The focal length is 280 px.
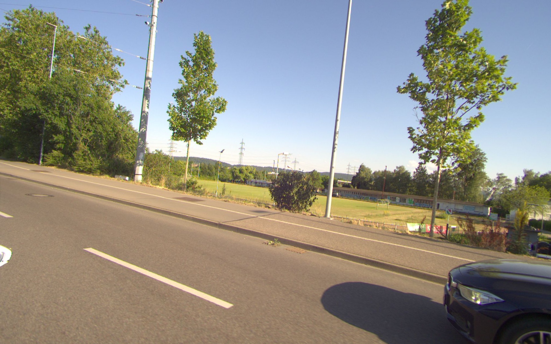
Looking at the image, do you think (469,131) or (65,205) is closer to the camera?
(65,205)

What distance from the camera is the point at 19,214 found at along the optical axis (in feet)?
21.4

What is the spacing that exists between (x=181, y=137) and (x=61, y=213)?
9.34 m

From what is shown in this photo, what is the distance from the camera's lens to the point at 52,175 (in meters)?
16.9

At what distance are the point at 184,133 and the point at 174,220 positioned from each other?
9505mm

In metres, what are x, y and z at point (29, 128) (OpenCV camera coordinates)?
(-22.56, -4.50, 25.88)

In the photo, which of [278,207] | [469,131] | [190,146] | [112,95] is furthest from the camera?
[112,95]

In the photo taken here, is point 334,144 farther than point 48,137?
No

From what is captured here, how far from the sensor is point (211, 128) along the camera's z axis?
15.5m

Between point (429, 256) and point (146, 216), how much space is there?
7836mm

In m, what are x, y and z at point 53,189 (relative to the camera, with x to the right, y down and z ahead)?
(-9.58, 0.39, 12.17)

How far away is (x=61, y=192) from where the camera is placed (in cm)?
1131

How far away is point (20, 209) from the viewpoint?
699 cm

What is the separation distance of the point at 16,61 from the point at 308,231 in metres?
30.1

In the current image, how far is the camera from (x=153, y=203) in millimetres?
10340

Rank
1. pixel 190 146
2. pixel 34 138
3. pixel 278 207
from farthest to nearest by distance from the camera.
1. pixel 34 138
2. pixel 190 146
3. pixel 278 207

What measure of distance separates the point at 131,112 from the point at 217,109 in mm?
18576

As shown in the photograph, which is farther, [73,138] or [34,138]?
[34,138]

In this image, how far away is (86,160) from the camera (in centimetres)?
2055

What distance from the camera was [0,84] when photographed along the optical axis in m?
28.1

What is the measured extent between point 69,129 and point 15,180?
37.7ft

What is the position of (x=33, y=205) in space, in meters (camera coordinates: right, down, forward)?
(-6.66, 0.69, 7.75)

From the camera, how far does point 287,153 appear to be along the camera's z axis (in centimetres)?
2470
